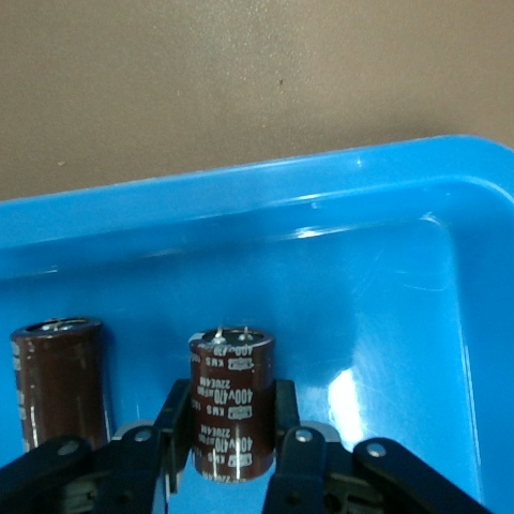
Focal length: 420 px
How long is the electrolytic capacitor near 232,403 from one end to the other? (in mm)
50 mm

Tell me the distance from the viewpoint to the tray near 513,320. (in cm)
14.3 cm

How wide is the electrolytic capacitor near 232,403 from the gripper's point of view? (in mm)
27 mm

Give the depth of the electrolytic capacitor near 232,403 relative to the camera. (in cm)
13.2 cm

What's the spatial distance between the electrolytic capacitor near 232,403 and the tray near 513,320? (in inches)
3.9 in

